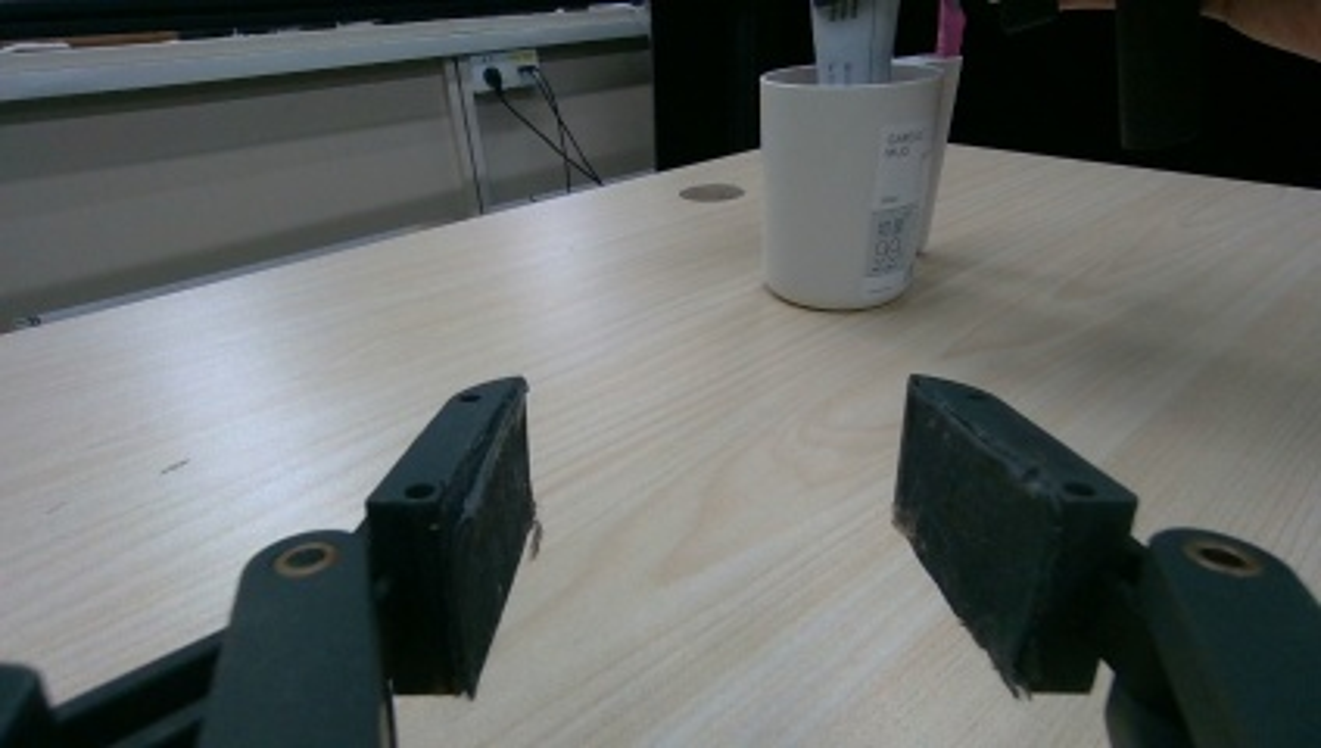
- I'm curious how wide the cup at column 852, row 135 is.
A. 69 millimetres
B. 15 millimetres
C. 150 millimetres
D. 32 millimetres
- A
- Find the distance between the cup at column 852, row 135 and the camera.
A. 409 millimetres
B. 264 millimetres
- B
